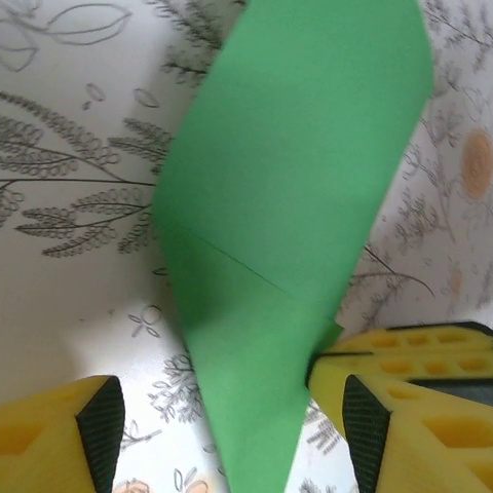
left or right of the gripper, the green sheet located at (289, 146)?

Right

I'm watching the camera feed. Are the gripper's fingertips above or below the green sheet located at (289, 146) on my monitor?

Below

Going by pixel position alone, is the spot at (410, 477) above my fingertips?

No

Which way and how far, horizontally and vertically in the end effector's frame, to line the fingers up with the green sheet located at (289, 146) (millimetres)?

Right by 18 millimetres, up by 46 millimetres

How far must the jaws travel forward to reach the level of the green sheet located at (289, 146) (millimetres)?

56 millimetres

